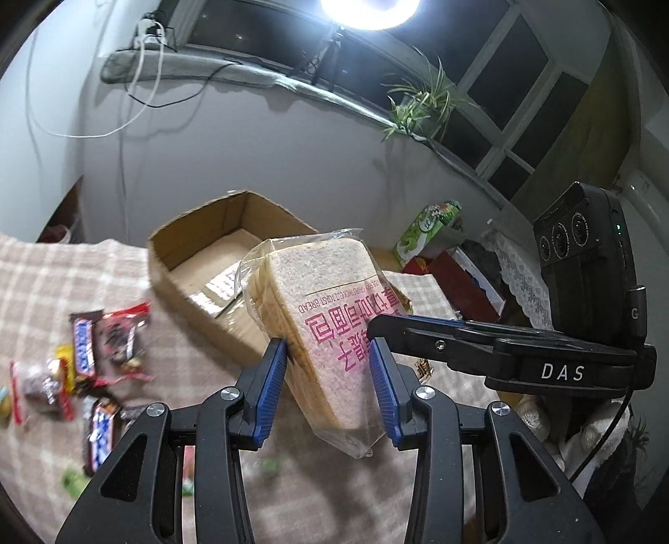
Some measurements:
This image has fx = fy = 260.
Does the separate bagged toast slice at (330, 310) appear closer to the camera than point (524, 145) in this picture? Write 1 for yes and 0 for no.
1

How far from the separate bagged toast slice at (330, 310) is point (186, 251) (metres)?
About 0.213 metres.

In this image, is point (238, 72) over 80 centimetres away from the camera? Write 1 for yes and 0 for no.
0

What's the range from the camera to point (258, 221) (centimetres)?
Looks like 33.0 centimetres.

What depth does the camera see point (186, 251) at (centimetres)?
Maybe 26.1 centimetres.

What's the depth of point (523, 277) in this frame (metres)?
Approximately 0.967 metres.

